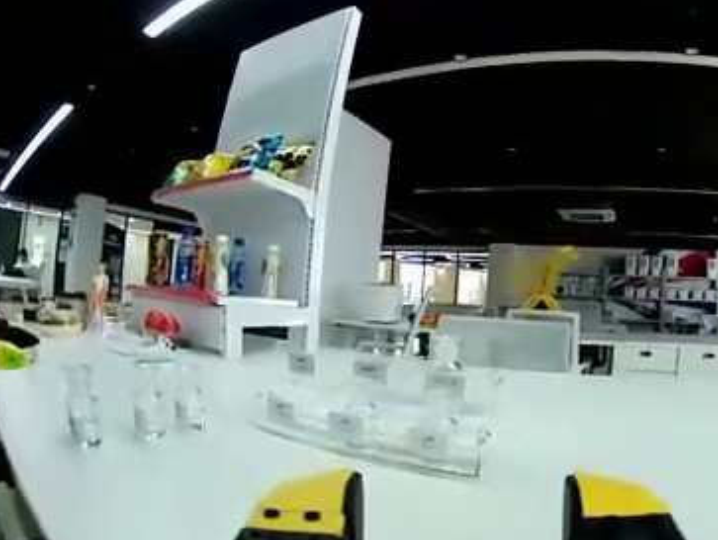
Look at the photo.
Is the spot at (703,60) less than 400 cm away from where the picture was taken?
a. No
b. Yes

b. Yes

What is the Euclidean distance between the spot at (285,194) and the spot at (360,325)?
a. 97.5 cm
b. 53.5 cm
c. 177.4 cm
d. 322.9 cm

c. 177.4 cm

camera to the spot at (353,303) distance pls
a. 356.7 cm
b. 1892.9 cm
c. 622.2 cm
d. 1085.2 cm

a. 356.7 cm

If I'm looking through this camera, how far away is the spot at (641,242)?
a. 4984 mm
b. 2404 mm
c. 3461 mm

a. 4984 mm

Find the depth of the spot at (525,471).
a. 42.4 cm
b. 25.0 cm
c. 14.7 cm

a. 42.4 cm

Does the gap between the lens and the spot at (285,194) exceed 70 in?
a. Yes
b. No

b. No

